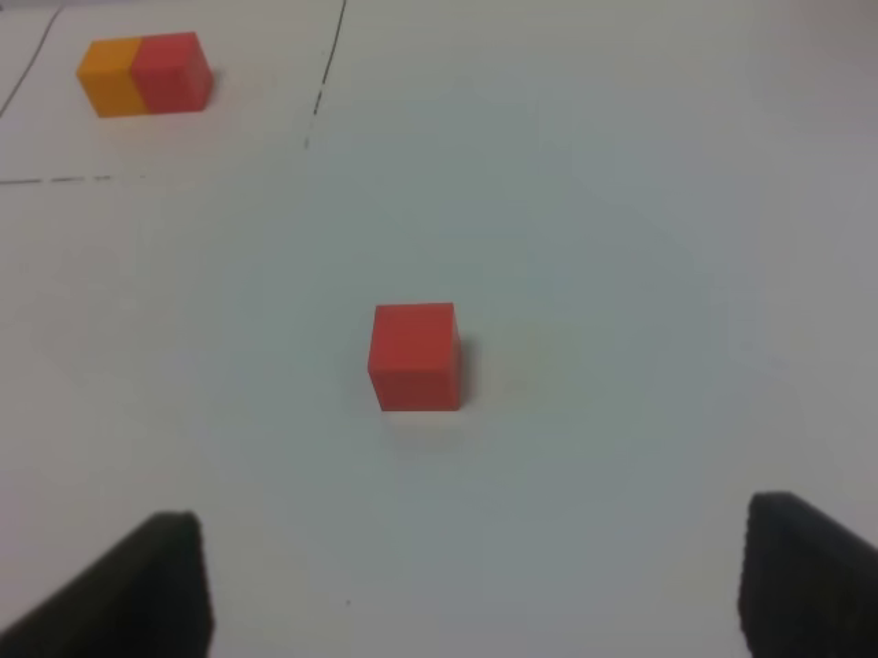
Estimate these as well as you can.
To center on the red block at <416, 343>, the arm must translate left.
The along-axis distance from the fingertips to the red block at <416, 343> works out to 26.8 cm.
